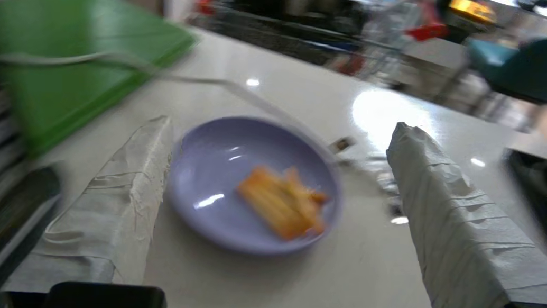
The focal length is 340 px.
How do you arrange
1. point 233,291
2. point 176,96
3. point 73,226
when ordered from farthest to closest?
point 176,96
point 233,291
point 73,226

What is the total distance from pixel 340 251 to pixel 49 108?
36.2 cm

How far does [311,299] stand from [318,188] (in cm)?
12.7

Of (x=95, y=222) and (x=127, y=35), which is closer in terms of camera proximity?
(x=95, y=222)

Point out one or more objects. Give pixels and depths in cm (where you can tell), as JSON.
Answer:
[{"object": "green board", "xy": [68, 94], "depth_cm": 39.3}, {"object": "white cable", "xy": [205, 81]}]

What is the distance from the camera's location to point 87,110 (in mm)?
393

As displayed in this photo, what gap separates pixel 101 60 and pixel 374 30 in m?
0.729

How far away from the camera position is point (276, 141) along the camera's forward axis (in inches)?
17.23

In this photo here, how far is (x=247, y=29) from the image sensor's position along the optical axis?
0.992 meters

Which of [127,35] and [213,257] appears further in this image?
[127,35]

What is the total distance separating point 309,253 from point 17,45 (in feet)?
1.486

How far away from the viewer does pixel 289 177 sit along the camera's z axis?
0.409 metres

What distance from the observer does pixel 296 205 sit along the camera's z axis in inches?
14.88

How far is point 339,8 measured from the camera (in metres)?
0.964

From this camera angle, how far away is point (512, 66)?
1420 millimetres

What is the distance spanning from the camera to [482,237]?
8.3cm

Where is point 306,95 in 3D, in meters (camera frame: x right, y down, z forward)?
(0.052, -0.094, 0.558)

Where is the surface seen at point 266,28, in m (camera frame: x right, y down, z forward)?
(-0.021, -0.360, 0.981)
